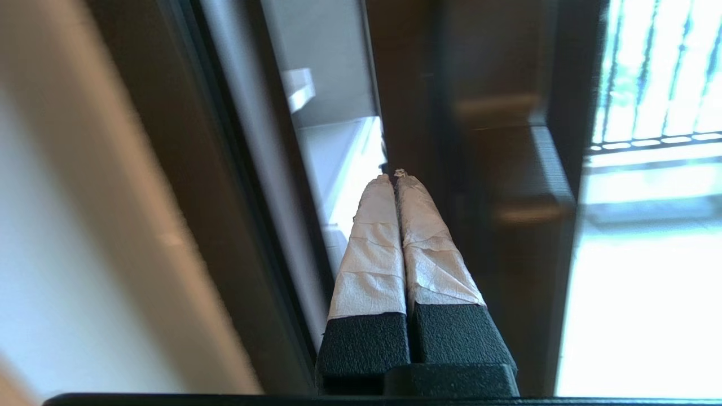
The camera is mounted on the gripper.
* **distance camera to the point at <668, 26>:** 148.2 cm
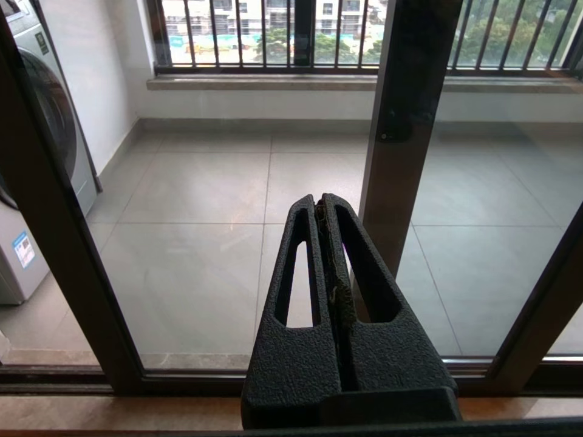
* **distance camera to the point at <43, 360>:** 108.6 cm
